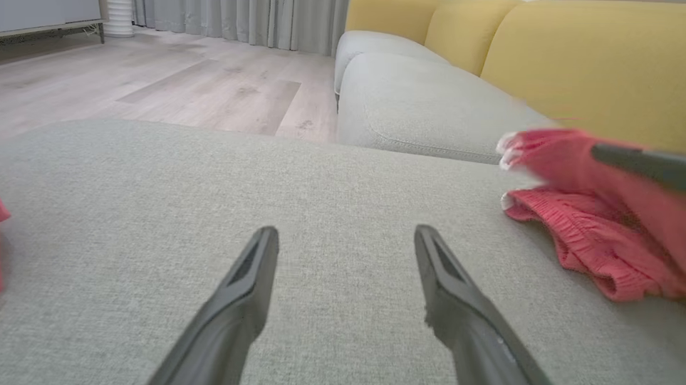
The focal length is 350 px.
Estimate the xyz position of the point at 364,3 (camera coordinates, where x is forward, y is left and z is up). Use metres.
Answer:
(2.587, -0.156, 1.379)

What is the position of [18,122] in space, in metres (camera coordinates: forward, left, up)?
(1.197, 1.138, 0.249)

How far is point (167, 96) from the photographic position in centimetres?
168.6

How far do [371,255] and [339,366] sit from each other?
0.088 meters

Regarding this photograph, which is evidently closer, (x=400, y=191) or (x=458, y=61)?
(x=400, y=191)

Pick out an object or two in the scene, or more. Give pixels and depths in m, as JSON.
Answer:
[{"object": "garment", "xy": [600, 250], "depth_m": 0.241}]

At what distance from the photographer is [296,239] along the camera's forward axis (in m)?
0.250

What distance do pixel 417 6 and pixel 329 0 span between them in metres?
1.146

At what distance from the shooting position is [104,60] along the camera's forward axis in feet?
6.861

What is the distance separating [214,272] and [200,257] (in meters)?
0.017

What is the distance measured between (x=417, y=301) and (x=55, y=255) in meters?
0.227

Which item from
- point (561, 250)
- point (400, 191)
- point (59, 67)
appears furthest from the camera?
point (59, 67)

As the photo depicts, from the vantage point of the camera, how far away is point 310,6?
3379 mm

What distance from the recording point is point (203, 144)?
15.31 inches

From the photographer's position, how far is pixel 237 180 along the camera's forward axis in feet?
1.032

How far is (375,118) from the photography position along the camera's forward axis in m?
0.712

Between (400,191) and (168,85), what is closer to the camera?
(400,191)

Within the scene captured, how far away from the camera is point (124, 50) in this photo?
7.914 feet
